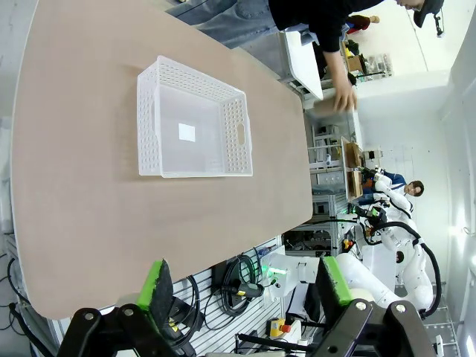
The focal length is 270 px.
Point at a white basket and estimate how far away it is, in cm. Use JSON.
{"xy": [193, 119], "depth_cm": 58.9}
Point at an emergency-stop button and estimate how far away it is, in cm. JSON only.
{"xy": [280, 324], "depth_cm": 108.9}
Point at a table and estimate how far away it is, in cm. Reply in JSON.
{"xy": [82, 194], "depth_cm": 36.4}
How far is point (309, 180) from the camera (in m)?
1.194
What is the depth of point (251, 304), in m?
0.987
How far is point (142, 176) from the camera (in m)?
0.465
